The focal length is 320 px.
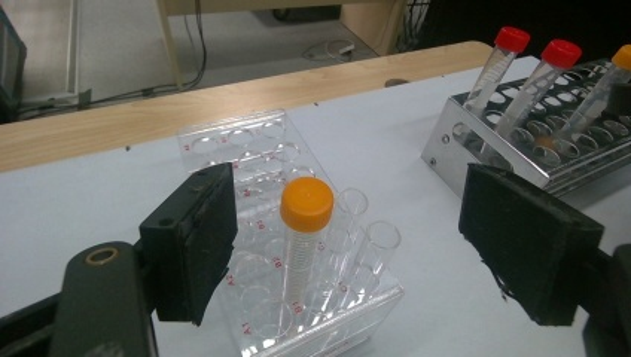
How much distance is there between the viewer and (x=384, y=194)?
0.292 meters

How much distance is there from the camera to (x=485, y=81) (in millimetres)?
256

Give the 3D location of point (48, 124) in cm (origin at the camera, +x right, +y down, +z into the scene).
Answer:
(-28.1, -5.7, 33.9)

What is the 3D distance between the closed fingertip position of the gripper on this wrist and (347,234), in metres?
0.064

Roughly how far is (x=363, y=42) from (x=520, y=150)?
199.5 centimetres

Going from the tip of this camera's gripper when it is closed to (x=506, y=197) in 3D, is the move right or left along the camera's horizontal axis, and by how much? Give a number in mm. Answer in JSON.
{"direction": "right", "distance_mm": 40}

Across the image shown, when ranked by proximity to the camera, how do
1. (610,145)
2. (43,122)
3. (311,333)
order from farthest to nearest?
(43,122) → (610,145) → (311,333)

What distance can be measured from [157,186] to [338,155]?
0.548 ft

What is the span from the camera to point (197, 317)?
0.233 ft

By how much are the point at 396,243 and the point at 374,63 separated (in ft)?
1.382

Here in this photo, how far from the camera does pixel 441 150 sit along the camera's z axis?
0.302 meters

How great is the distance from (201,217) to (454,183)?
0.275 m

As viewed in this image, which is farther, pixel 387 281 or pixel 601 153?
pixel 601 153

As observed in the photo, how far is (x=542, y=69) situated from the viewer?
0.233 meters

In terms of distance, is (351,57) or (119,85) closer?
(119,85)

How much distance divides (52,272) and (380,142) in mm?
294

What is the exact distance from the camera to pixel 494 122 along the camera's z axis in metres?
0.257

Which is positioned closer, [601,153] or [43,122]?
[601,153]

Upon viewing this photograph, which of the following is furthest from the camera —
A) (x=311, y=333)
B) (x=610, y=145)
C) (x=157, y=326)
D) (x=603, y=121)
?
(x=603, y=121)

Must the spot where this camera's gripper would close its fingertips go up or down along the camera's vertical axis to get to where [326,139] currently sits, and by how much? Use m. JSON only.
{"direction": "up", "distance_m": 0.047}

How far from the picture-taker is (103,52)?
5.571ft

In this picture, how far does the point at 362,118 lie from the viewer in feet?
1.196

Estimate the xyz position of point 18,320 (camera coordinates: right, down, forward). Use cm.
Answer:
(-4.9, 2.4, 5.3)

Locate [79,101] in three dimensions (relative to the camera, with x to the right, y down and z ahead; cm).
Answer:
(-102.6, -33.3, 140.1)

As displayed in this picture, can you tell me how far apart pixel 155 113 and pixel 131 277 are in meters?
0.357

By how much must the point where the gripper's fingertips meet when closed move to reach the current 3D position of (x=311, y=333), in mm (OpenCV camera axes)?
(-12, 61, 26)

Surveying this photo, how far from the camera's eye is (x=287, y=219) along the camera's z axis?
127 mm
